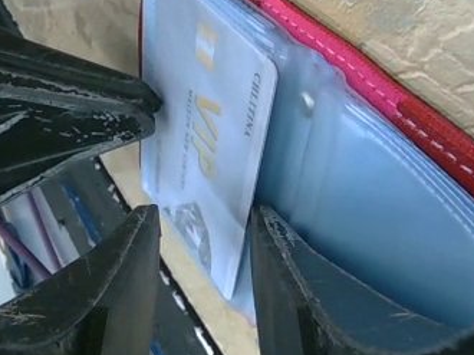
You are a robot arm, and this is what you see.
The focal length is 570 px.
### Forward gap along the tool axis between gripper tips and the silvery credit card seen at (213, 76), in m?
0.021 meters.

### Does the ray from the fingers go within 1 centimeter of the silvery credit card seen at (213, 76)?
No.

